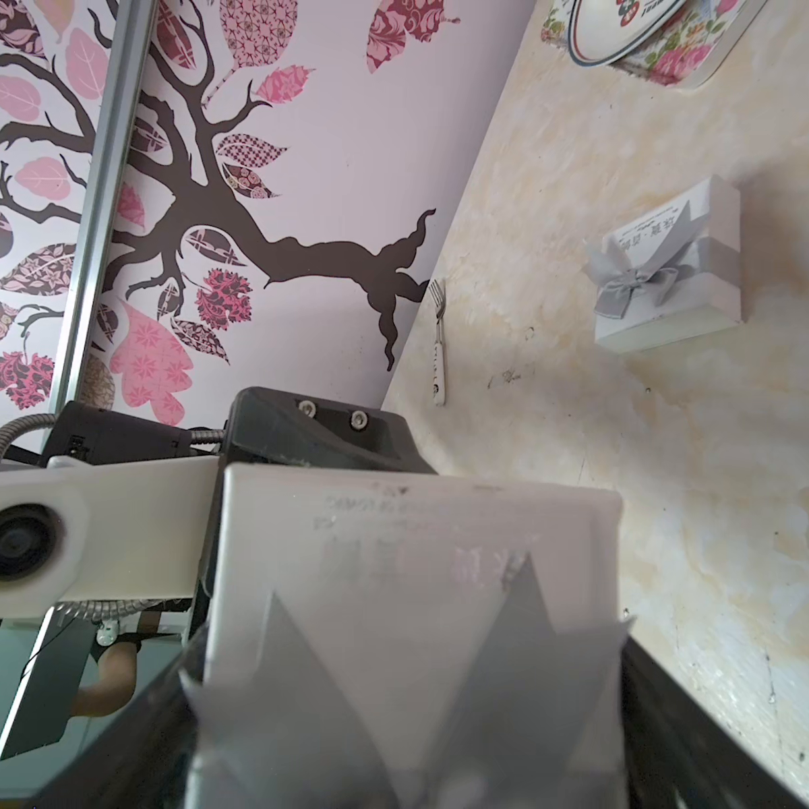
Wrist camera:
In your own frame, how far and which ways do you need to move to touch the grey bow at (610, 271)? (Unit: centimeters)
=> 12.4cm right, 2.2cm up and 22.7cm forward in the gripper frame.
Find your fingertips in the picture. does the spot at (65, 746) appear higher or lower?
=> In the picture, the spot at (65, 746) appears lower than the fingertips.
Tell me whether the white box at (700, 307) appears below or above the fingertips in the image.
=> In the image, the white box at (700, 307) is above the fingertips.
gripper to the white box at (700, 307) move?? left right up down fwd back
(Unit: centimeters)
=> It's 14.6cm right, 1.9cm up and 16.3cm forward.
